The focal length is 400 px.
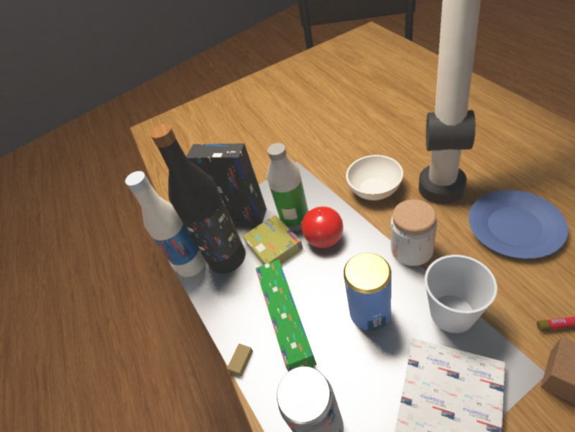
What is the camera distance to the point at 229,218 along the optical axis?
683 millimetres

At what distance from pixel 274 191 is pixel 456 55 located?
35.2 centimetres

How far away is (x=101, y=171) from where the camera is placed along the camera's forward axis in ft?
7.495

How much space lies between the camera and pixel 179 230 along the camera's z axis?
672 mm

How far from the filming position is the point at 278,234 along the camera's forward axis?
2.433 feet

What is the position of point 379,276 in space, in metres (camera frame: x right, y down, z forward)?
(0.124, 0.081, 0.536)

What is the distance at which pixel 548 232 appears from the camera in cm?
65.9

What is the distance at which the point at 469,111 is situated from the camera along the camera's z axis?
64.6cm

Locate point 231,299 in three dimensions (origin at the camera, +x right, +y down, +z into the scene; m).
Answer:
(-0.098, 0.147, 0.700)

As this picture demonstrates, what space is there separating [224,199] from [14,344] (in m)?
1.410

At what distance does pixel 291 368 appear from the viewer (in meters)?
0.577

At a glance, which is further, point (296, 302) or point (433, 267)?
point (296, 302)

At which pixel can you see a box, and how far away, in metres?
(231,178), 0.721 metres

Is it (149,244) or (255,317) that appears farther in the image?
(149,244)

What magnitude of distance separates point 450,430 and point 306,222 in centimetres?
36.9

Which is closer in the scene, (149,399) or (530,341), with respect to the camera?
(530,341)

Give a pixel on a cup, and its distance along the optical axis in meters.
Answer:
[458, 291], 0.612 meters

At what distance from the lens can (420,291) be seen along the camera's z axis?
2.104ft

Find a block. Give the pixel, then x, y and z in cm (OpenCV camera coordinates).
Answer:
(240, 359), at (-7.2, 22.0, 60.9)

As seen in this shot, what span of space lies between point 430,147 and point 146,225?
489mm
